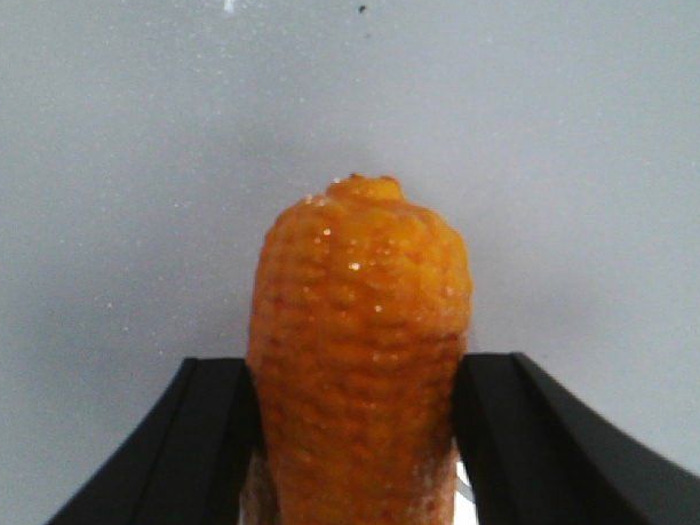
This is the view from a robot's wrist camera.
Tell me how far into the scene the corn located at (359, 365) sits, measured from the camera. 10.0 centimetres.
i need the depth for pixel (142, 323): 15.0 centimetres.
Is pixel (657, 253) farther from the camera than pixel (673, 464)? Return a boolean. True
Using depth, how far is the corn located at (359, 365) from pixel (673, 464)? 4.8 centimetres.
